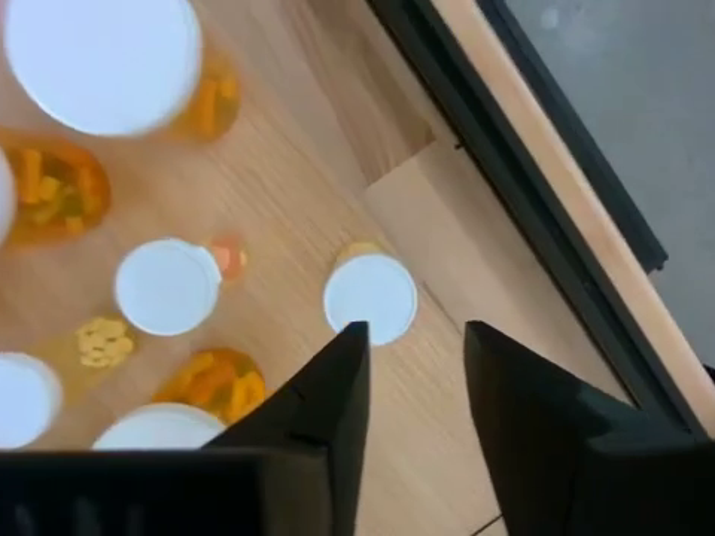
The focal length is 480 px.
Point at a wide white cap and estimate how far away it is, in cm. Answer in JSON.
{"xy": [105, 54], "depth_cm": 11.6}
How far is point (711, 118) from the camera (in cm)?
111.4
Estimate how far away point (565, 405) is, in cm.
6.6
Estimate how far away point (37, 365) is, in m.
0.134
